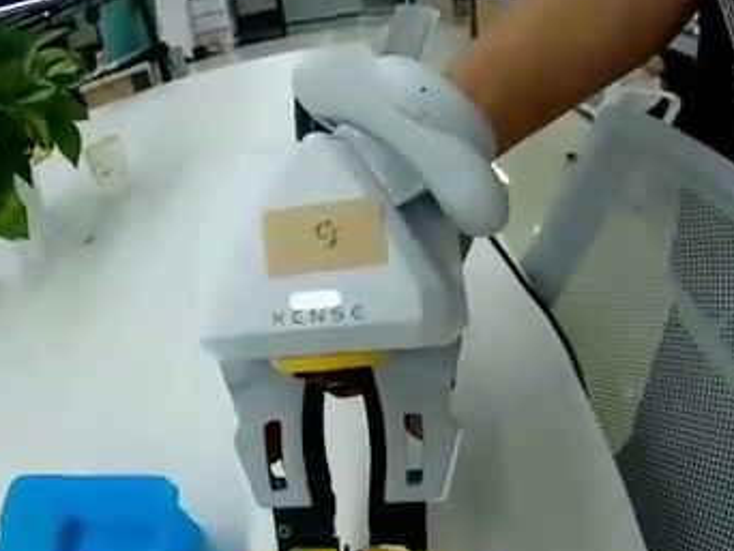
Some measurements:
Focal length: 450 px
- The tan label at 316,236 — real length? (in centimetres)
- My estimate is 2.4 centimetres.
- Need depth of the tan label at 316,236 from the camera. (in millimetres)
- I'd say 92 millimetres.
